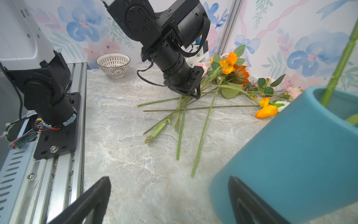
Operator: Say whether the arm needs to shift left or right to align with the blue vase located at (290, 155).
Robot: My answer: right.
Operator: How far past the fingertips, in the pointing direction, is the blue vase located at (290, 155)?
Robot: The blue vase located at (290, 155) is 0.7 inches ahead.
